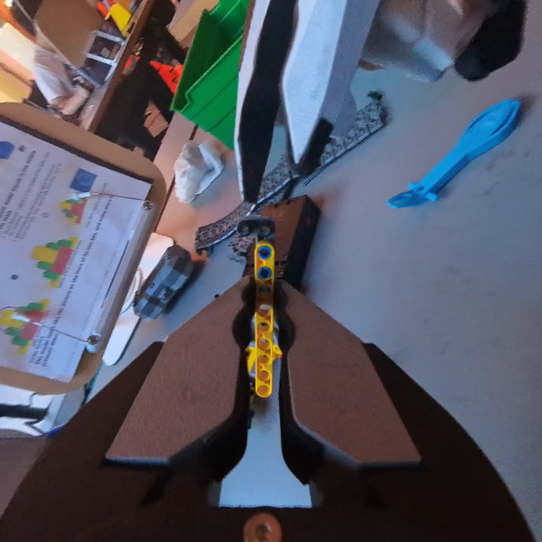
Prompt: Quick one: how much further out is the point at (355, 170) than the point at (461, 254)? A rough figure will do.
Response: 10 centimeters

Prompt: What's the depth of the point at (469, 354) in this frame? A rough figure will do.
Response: 18 centimeters

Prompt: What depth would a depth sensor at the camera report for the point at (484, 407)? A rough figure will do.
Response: 16 centimeters

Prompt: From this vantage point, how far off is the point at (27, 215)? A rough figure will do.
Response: 40 centimeters

